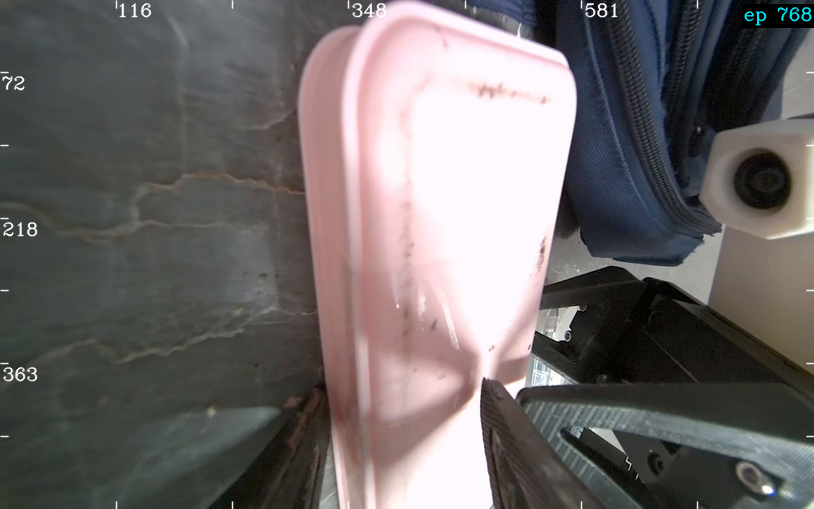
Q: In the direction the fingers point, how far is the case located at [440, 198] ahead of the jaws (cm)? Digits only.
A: 0.6
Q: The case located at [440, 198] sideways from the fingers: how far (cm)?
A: right 0.9
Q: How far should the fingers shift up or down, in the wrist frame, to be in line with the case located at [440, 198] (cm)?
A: up 6.5
